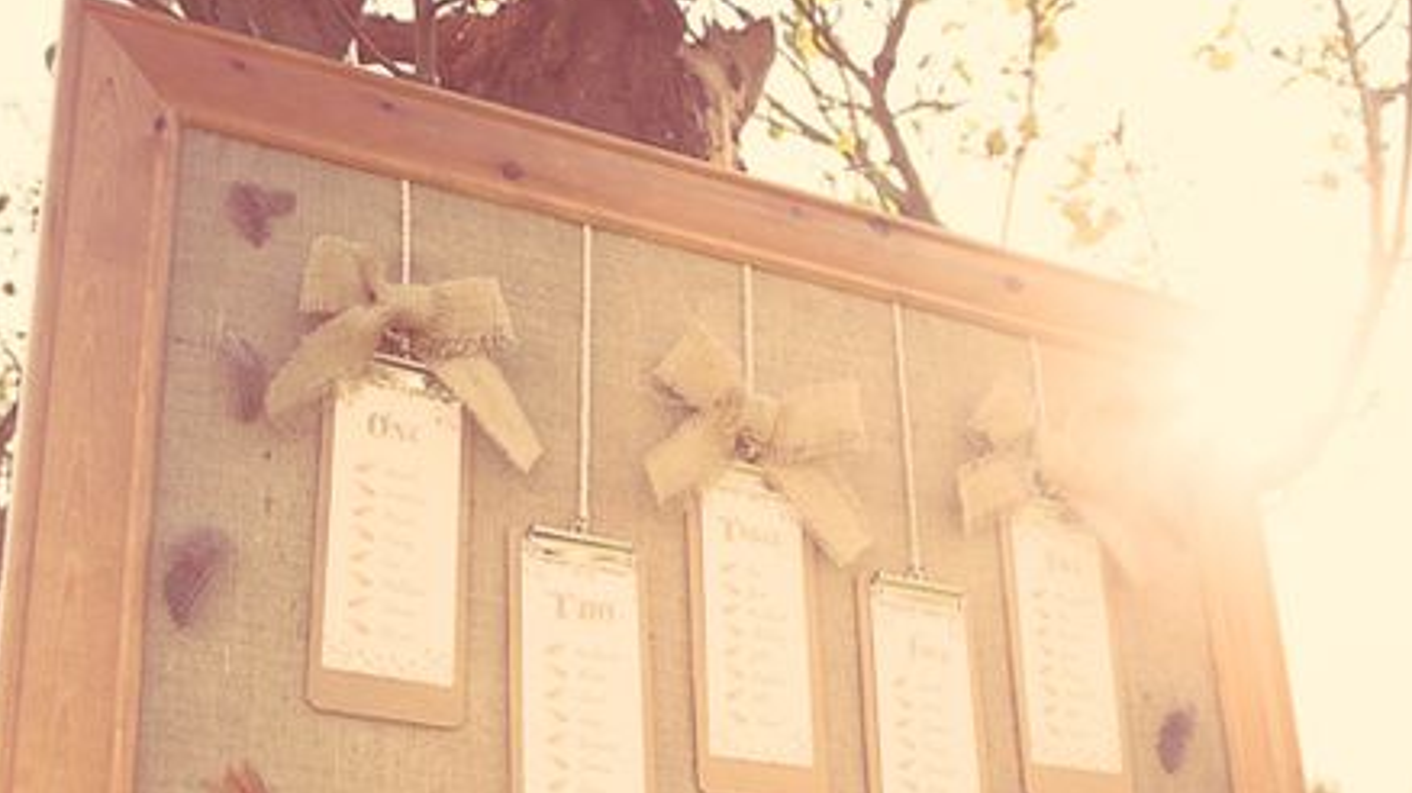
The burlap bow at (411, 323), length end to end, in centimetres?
My estimate is 17.1 centimetres.
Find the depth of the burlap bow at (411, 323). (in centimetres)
It's about 150.6 centimetres away.
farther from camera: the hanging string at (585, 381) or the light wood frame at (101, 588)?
The hanging string is further away.
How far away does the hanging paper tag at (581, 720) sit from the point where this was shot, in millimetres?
Close to 1481 millimetres.
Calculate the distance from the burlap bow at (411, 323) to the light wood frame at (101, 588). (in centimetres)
It's about 26.7 centimetres.
